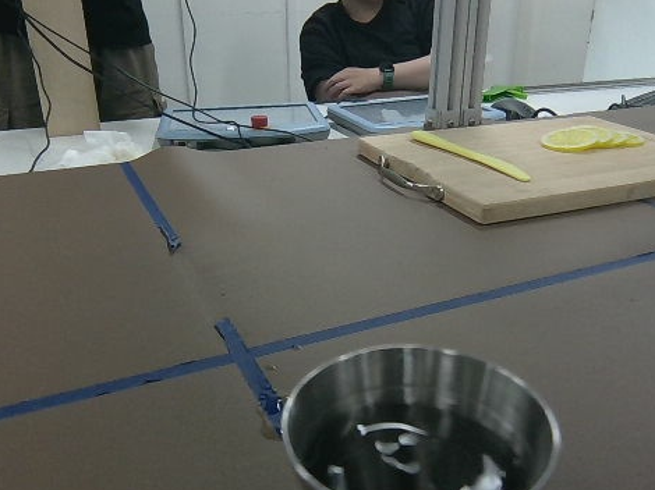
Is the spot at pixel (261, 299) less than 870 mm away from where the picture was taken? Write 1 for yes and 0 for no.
1
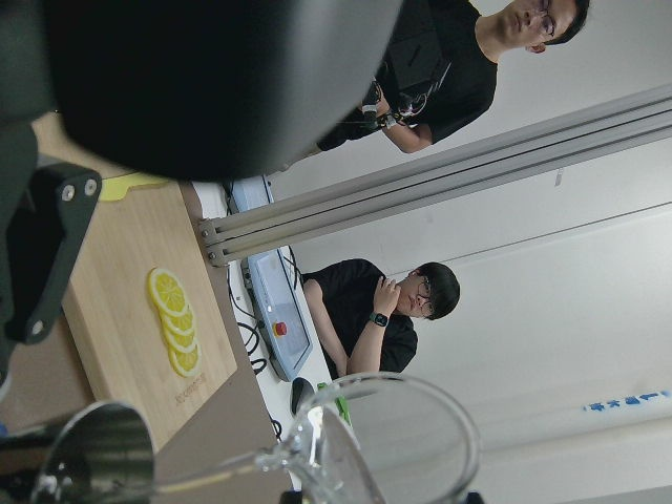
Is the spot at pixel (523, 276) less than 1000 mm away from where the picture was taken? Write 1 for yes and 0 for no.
0
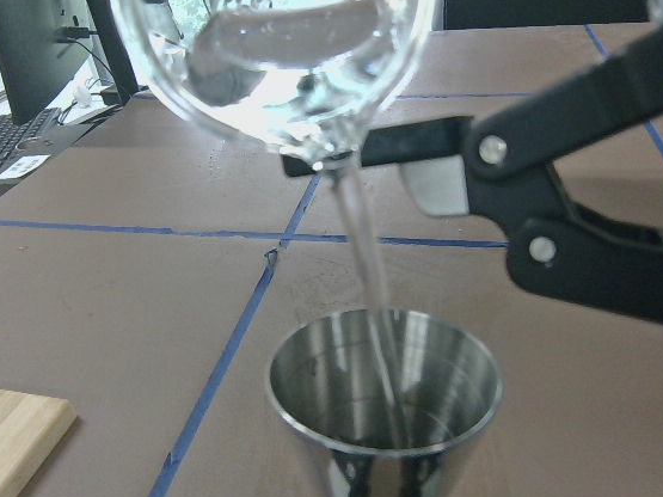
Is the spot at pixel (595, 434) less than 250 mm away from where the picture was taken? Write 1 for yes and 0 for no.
0
